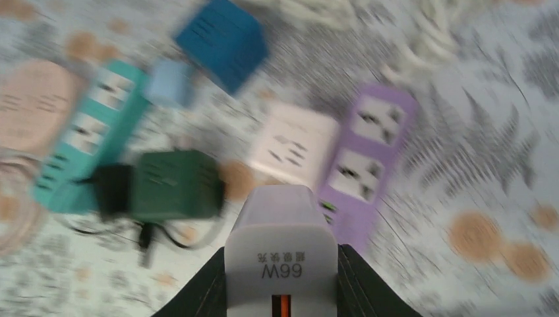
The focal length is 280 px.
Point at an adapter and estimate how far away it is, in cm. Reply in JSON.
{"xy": [113, 105], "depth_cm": 27.7}
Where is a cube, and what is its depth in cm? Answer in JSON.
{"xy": [220, 39], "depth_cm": 23.9}
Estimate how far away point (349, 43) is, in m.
0.28
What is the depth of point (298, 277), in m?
0.07
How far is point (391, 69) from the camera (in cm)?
25.3
